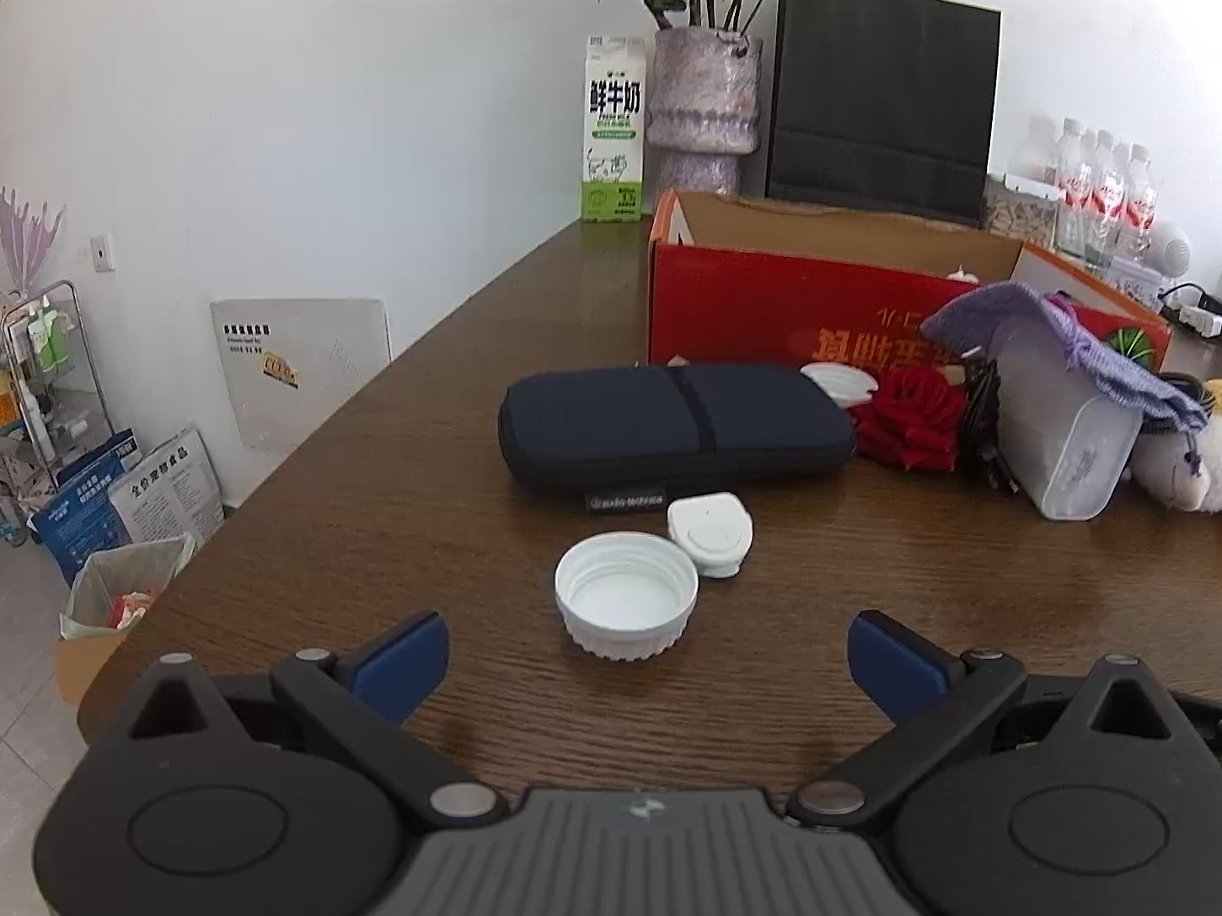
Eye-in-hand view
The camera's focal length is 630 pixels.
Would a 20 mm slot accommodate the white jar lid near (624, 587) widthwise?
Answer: no
